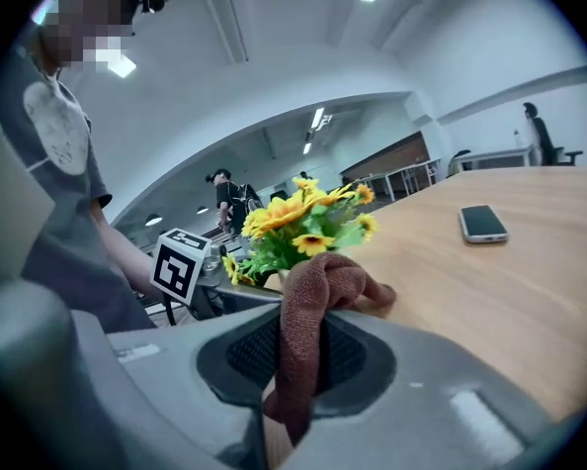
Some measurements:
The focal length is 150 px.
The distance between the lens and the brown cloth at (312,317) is 8.1 centimeters.
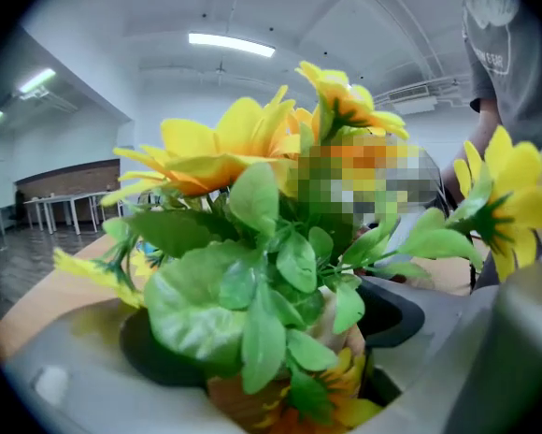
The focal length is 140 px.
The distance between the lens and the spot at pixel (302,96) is 265.8 centimeters.
